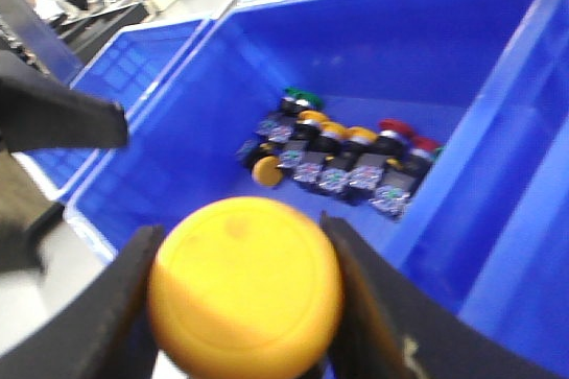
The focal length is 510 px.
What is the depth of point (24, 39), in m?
0.991
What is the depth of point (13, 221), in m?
0.194
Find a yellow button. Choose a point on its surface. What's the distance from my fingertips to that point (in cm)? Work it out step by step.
Where the fingertips would meet: at (244, 260), depth ~ 11.7 cm
Yellow button: at (245, 282), depth ~ 9.3 cm
Forward = object depth - fingertip depth = 9.3 - 11.7 = -2.4 cm
Right of the fingertips ~ 0.0 cm
Down from the fingertips ~ -0.3 cm
Distance = sqrt(forward**2 + right**2 + down**2) = sqrt((-2.4)**2 + 0.0**2 + (-0.3)**2) = 2.4 cm
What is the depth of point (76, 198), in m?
0.575
